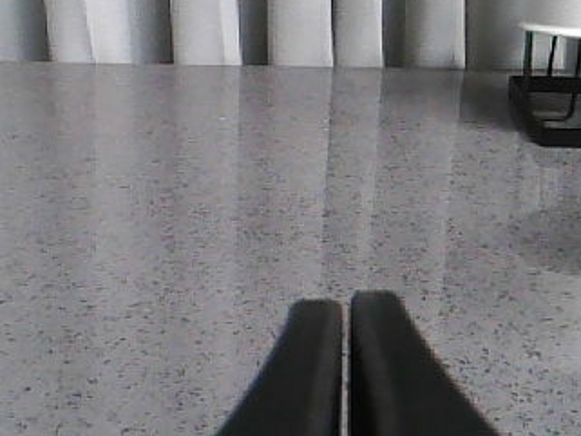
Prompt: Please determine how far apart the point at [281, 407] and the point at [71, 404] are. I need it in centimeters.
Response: approximately 26.2 centimeters

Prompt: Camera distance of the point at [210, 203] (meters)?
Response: approximately 0.494 meters

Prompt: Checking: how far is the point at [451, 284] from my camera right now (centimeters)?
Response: approximately 40.7 centimeters

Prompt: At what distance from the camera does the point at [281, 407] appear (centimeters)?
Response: approximately 8.8 centimeters

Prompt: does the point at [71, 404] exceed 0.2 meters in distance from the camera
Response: yes

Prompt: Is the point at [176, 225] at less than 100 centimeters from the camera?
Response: yes

